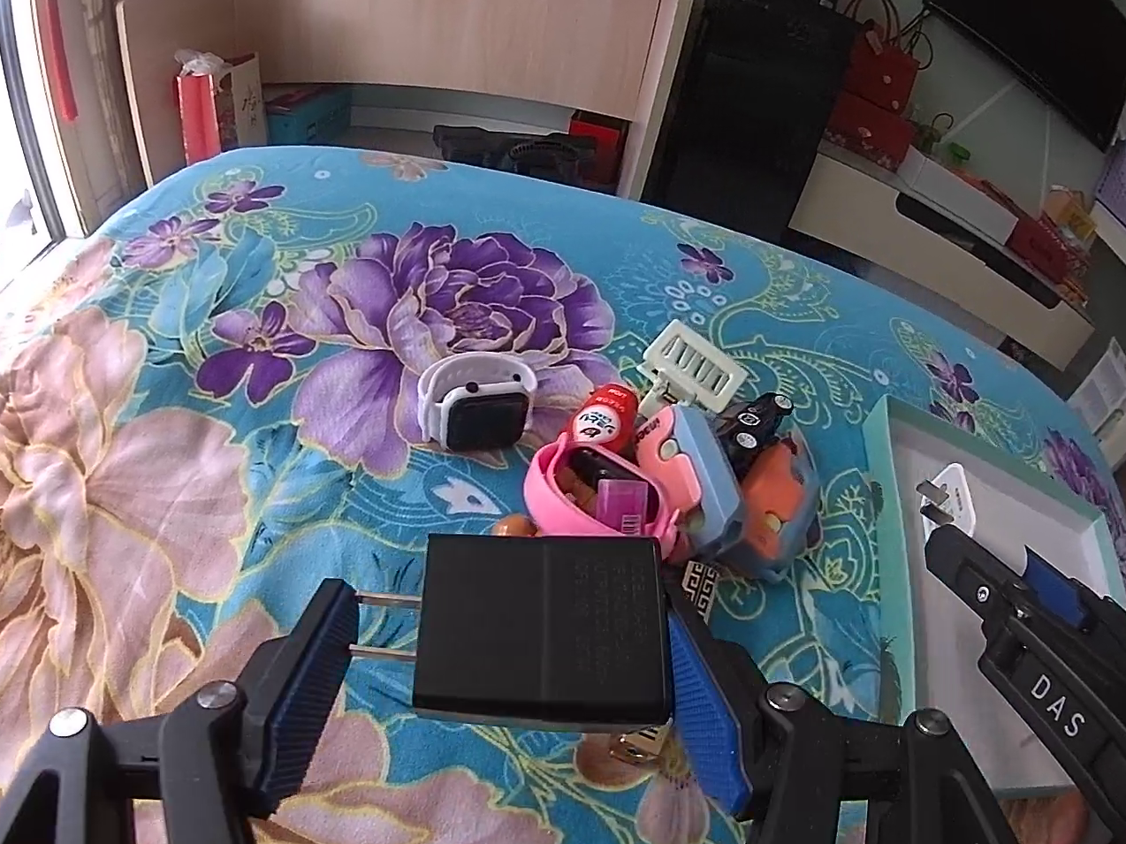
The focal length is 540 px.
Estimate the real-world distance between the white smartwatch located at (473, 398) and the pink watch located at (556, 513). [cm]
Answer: In the real scene, the white smartwatch located at (473, 398) and the pink watch located at (556, 513) are separated by 7.2 centimeters, point to point.
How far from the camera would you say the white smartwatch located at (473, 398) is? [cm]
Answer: From the look of it, the white smartwatch located at (473, 398) is 22.9 centimeters from the camera.
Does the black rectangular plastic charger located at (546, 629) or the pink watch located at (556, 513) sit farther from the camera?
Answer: Of the black rectangular plastic charger located at (546, 629) and the pink watch located at (556, 513), the more distant from the viewpoint is the pink watch.
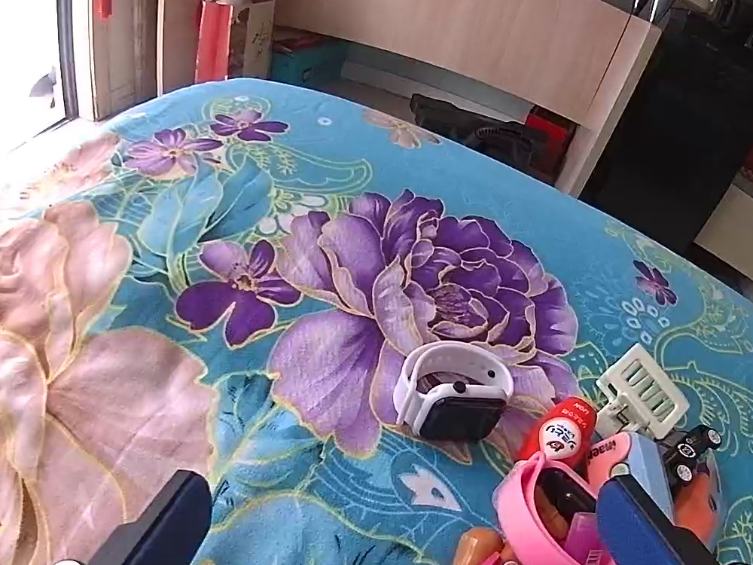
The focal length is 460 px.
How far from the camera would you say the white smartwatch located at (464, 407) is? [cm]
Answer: From the look of it, the white smartwatch located at (464, 407) is 19.8 centimeters from the camera.
